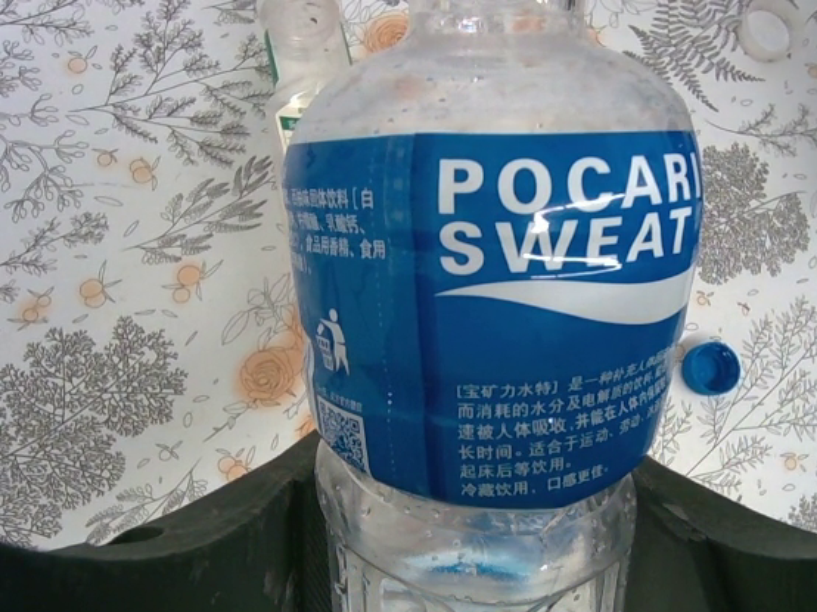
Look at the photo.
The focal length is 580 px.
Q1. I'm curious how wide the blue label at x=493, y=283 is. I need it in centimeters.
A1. 5.4 cm

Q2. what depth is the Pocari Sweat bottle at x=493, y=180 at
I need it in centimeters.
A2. 6.4 cm

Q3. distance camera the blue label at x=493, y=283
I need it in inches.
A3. 2.6 in

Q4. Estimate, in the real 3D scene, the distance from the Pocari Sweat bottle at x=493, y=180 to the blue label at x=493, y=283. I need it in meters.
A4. 0.011 m

